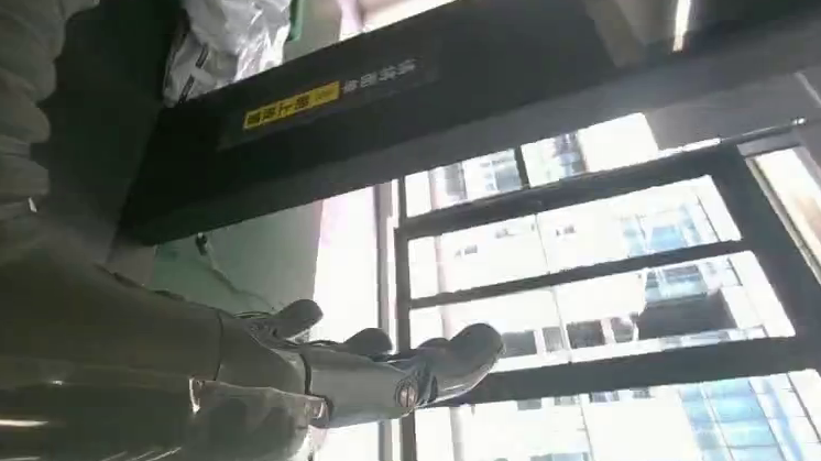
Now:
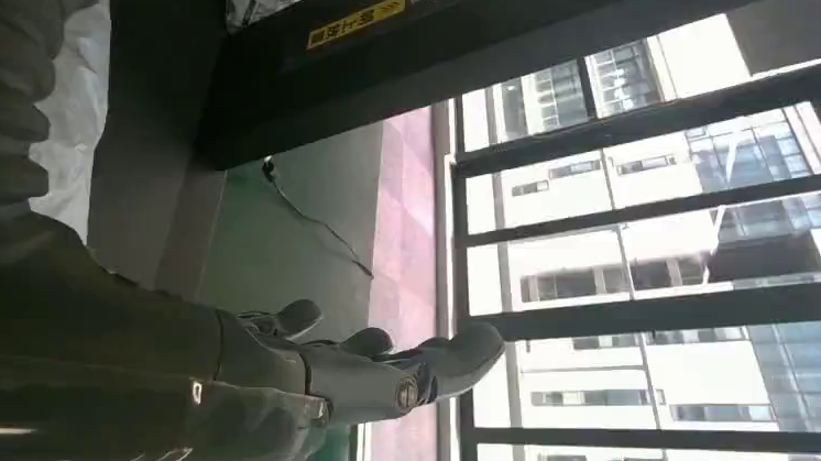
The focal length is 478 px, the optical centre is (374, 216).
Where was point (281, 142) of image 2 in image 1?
[216, 216]
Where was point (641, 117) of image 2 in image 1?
[568, 186]
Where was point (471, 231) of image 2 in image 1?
[414, 295]
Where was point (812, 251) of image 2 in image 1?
[725, 309]
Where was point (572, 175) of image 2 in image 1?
[509, 238]
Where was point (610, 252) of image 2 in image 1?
[547, 313]
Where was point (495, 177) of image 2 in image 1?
[437, 240]
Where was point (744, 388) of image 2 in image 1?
[676, 445]
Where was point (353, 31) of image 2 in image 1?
[289, 114]
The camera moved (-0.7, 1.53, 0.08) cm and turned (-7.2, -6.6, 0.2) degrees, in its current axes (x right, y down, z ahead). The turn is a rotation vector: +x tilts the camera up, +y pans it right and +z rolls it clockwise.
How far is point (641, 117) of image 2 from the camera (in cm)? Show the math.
Match in image 1: (568, 186)
Lens distortion: small
With the camera's turn undone = (568, 186) rotated by (7.2, 6.6, -0.2) degrees = (639, 121)
Disparity in y = 121 − 117 = 4 px, too small to triangulate
Depth ≈ 252.6 cm
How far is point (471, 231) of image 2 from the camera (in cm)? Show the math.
Match in image 1: (414, 295)
Lens distortion: small
With the camera's turn undone = (414, 295) rotated by (7.2, 6.6, -0.2) degrees = (470, 235)
Disparity in y = 235 − 231 = 4 px, too small to triangulate
Depth ≈ 288.7 cm
